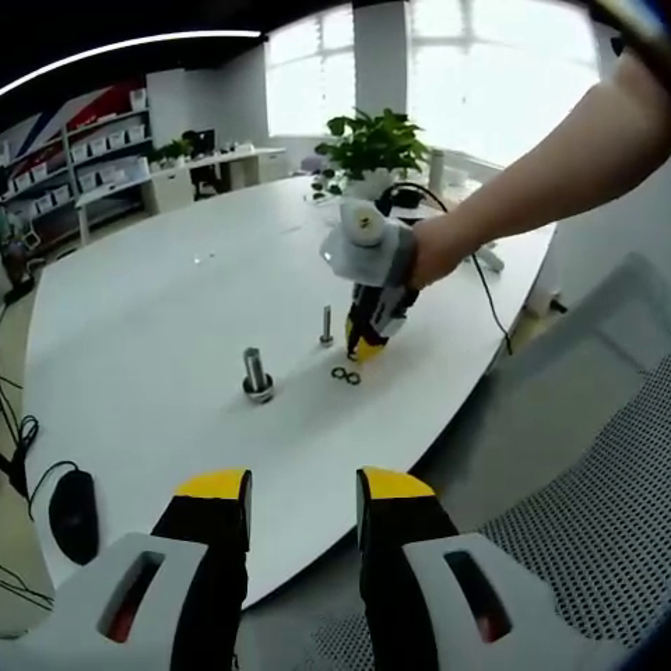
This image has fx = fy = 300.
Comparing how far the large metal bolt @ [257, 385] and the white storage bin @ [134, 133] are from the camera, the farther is the white storage bin.
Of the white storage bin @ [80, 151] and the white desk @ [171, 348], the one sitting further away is the white storage bin.
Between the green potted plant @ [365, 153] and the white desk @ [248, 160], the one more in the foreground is the green potted plant.
